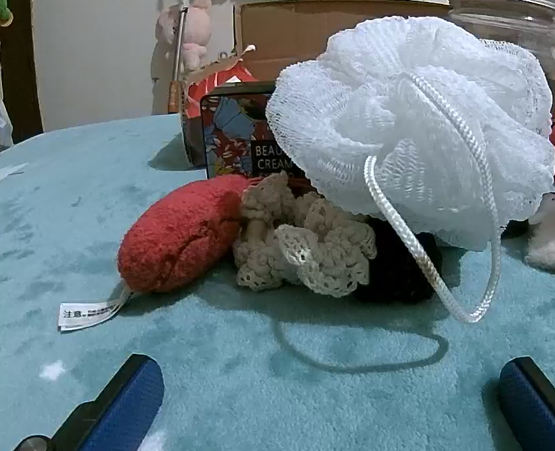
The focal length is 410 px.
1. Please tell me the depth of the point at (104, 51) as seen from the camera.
128.5 cm.
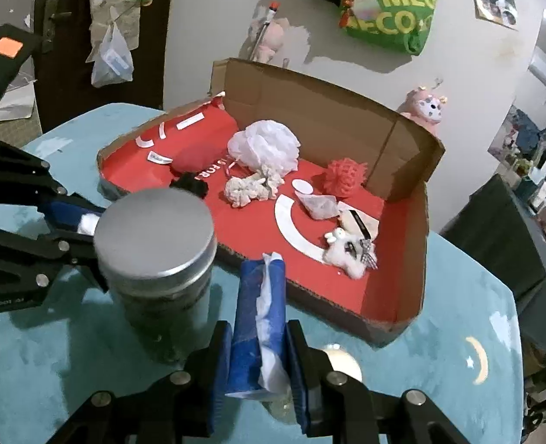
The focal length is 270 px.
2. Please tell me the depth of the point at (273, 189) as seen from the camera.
31.9 cm.
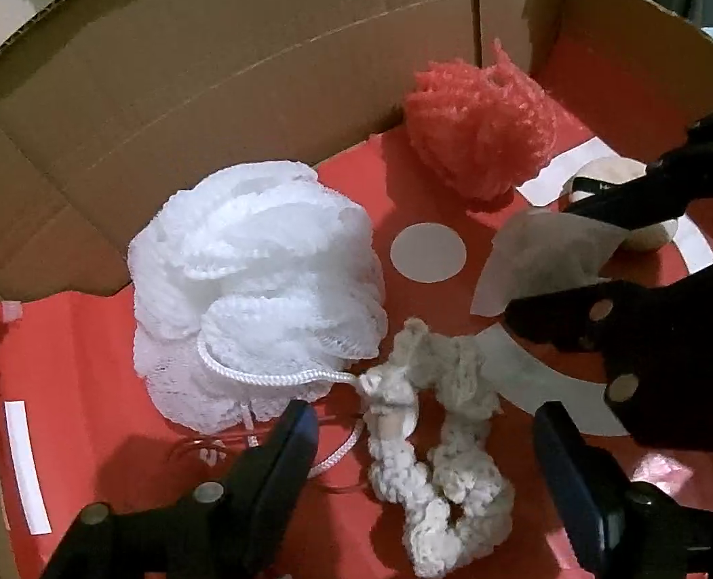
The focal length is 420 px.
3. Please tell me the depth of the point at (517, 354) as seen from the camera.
14.3 cm.
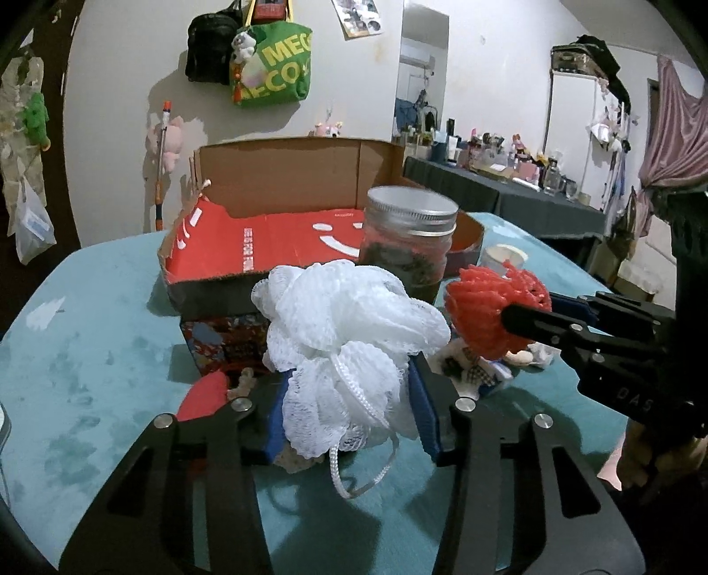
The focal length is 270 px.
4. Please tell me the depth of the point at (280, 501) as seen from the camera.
11.1 cm.
